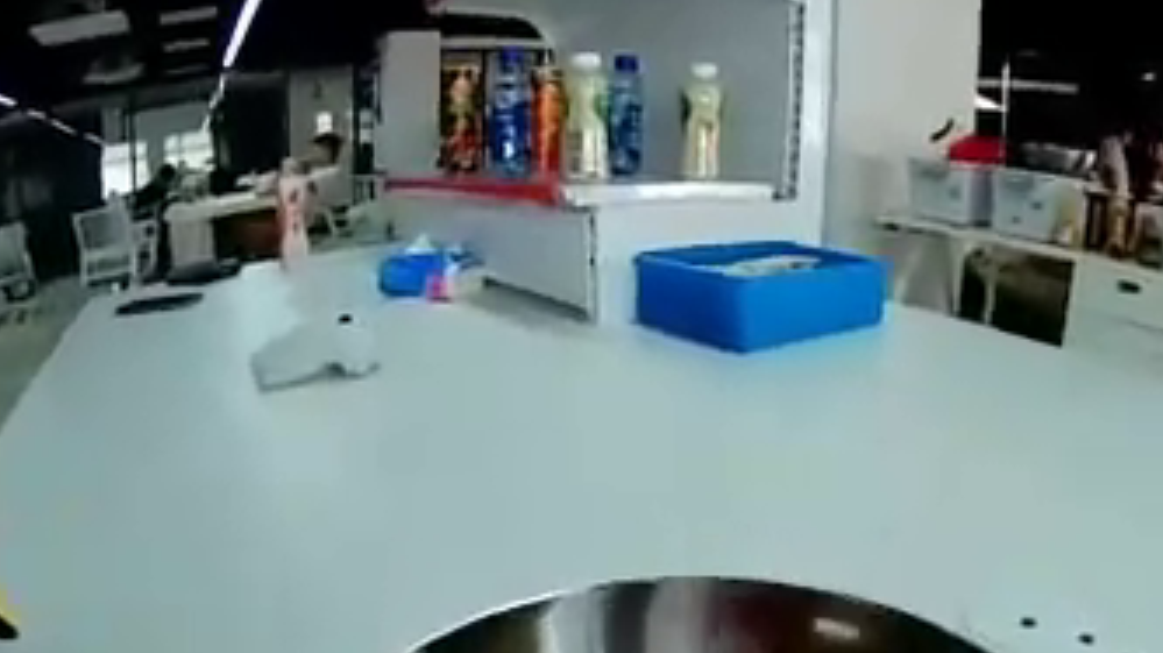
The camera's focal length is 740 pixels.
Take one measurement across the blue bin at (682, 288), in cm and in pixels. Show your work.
Real size ~ 31.3 cm
Edge pixels: (637, 296), (885, 296)
Size in the image = 885 - 637 = 248 px
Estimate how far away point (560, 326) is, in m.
0.878
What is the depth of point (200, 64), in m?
4.966
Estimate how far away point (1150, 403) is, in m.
0.699
